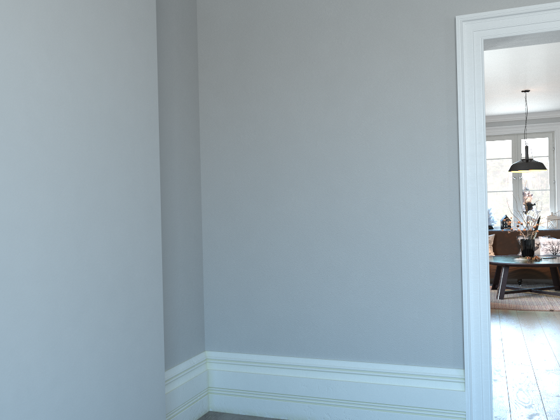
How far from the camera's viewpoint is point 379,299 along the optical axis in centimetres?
312

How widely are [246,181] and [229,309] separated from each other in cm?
79

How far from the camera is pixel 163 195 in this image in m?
3.08

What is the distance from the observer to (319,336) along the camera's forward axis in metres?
3.24

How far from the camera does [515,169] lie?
24.4 ft

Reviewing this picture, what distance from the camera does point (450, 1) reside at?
9.80 ft

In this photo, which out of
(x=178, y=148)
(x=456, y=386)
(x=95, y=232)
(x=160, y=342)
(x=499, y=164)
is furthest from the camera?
(x=499, y=164)

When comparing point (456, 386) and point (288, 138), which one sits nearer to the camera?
point (456, 386)

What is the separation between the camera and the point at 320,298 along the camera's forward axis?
3.24 meters

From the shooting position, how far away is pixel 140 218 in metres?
2.39

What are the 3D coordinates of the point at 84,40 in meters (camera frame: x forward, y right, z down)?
(2.08, -0.72, -0.63)

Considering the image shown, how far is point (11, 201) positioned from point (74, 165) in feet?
1.05

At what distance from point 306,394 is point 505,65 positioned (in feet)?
15.0

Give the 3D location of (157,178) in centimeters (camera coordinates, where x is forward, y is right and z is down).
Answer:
(253, -55, -14)

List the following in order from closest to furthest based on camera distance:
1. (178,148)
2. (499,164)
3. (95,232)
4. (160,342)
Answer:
(95,232)
(160,342)
(178,148)
(499,164)

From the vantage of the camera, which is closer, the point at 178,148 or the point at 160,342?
the point at 160,342

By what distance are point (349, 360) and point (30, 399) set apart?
184 centimetres

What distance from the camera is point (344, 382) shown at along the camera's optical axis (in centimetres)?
315

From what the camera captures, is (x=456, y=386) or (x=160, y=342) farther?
(x=456, y=386)

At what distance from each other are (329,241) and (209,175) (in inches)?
33.9

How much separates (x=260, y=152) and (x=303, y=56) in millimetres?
609

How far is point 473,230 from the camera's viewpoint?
9.63 ft

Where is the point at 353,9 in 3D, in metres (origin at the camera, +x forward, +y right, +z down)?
(3.17, 0.41, -1.12)
